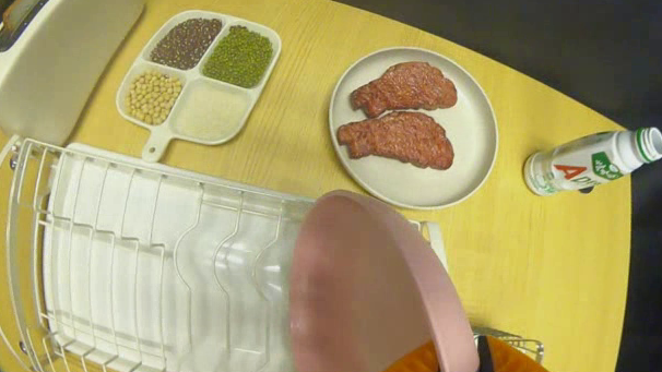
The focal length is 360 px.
Comparing the bottle near (x=593, y=163) and the yellow table near (x=545, y=253), the smaller distance from the camera belongs to the bottle.
The distance between the lens and the point at (x=471, y=255) is 38.1 cm.
The point at (x=322, y=34) has a depth from the camera of 41.5 cm.
